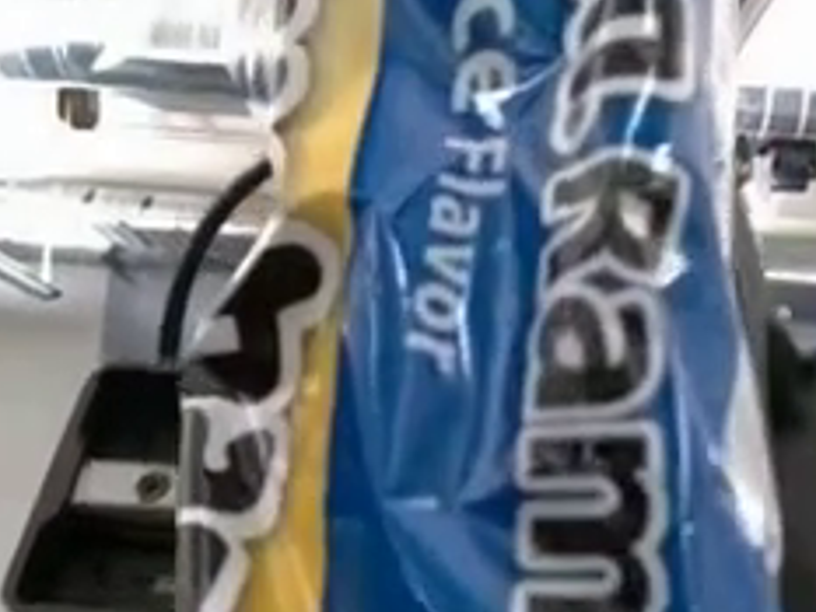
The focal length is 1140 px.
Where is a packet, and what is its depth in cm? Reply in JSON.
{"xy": [516, 487], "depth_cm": 5.7}
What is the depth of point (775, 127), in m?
4.198
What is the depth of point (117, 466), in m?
0.209
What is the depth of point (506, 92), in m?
0.064
